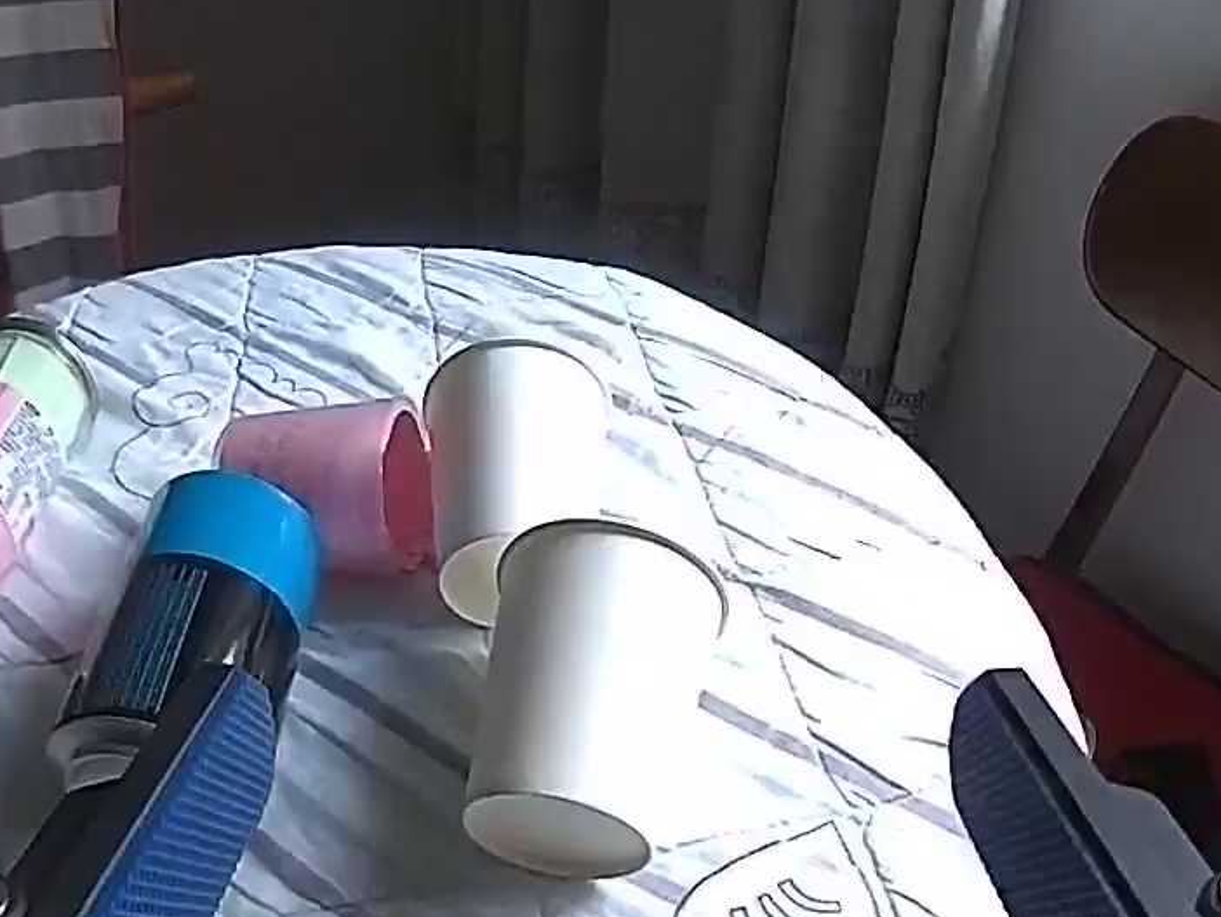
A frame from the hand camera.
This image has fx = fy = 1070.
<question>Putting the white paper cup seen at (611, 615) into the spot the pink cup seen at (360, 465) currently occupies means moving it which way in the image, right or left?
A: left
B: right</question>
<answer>A: left</answer>
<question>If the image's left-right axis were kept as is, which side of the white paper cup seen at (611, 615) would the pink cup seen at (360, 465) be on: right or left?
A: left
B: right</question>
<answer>A: left</answer>
